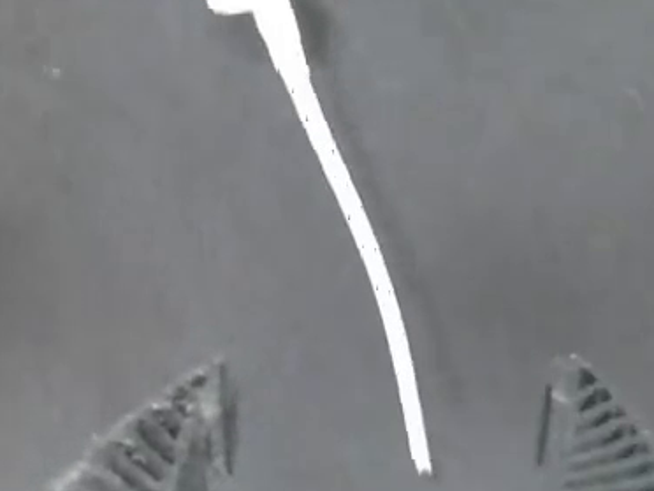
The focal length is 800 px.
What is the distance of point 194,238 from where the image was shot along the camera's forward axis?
191 mm

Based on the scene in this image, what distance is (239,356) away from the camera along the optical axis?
0.638 feet

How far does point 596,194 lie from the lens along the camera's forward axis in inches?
8.03

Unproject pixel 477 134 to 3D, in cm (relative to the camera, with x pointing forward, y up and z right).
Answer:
(19.9, 2.7, 3.7)

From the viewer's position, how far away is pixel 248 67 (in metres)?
0.190

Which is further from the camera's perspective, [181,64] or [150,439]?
[181,64]

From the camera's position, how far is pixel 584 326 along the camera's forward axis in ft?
0.676

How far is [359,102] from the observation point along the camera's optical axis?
0.194 metres

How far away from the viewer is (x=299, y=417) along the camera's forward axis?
0.198 meters

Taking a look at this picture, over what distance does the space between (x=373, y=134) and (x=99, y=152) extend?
0.066 m

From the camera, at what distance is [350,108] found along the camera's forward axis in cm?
19.4

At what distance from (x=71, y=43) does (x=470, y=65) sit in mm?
95

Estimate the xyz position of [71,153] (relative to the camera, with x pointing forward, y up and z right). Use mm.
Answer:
(185, 21, -60)

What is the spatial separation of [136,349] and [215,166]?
0.159ft

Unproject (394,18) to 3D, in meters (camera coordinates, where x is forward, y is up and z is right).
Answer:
(0.194, 0.054, 0.016)

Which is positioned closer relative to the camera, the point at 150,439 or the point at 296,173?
the point at 150,439

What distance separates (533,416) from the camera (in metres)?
0.206

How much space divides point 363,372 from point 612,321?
6.6cm

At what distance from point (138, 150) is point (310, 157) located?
0.135ft

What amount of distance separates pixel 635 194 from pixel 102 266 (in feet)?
0.439
